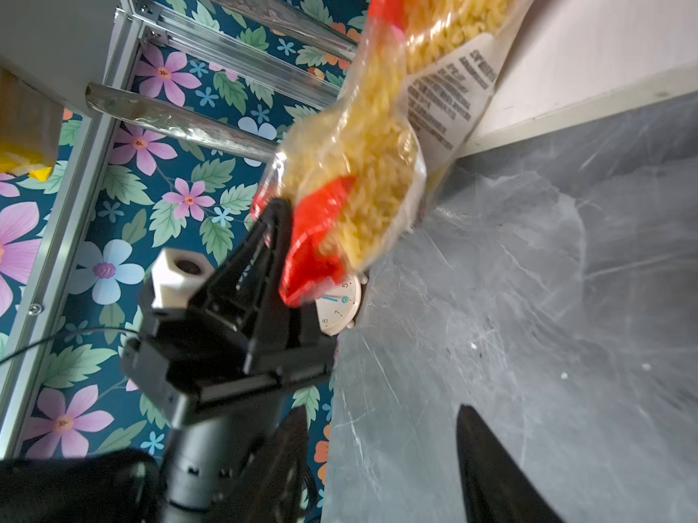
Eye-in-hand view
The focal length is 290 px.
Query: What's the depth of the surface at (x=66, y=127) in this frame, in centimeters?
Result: It's 46.4cm away.
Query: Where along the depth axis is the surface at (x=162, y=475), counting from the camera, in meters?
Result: I'd estimate 0.164m.
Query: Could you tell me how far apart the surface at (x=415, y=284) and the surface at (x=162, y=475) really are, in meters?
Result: Straight line: 0.233m.
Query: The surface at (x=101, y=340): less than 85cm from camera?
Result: yes
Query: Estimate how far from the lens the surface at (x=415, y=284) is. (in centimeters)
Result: 30.7cm.
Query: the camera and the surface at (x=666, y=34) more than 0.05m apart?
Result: yes
